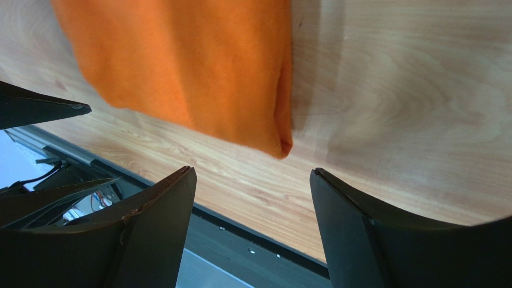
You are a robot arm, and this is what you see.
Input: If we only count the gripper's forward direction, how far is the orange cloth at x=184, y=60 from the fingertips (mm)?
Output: 34
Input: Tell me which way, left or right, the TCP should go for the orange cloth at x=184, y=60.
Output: left
